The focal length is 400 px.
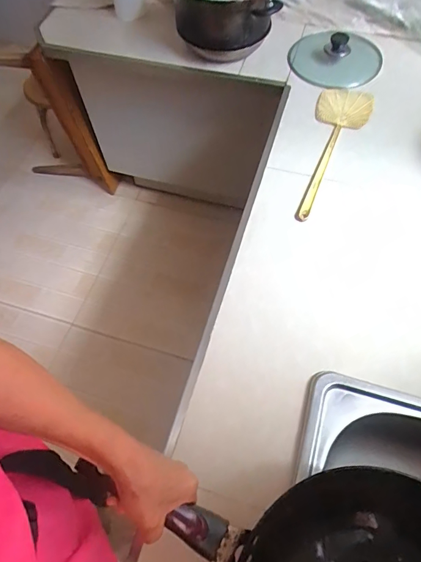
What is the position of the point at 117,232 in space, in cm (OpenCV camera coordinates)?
(-37.6, -19.7, 159.9)

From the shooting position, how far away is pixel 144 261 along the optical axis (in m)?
1.56

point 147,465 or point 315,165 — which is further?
point 315,165

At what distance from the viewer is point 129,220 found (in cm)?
161.4

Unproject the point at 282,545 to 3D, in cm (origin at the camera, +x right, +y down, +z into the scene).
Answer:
(8.7, 32.0, 48.2)

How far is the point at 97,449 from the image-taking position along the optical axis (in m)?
0.36

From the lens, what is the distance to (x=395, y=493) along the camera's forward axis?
0.46 m

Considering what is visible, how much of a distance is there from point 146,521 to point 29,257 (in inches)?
52.63

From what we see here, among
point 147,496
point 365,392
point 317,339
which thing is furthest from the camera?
point 317,339

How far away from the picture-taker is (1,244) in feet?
5.15

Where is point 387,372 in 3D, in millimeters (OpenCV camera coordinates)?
(271, 140, 610)

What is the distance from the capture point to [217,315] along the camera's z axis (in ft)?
2.15

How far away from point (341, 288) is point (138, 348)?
2.769ft

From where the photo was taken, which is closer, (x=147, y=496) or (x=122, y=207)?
(x=147, y=496)

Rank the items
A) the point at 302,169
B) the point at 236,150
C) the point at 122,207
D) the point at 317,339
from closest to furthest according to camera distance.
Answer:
the point at 317,339
the point at 302,169
the point at 236,150
the point at 122,207

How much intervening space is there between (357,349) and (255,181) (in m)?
0.37

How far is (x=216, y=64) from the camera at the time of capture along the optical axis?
0.94m

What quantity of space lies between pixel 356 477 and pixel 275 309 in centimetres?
28.0

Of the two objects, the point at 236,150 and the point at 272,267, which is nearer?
the point at 272,267

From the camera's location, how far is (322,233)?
725 mm

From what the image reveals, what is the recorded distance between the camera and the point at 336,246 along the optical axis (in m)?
0.71

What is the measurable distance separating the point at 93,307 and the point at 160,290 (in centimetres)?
25.3

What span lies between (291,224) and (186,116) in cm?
67.7
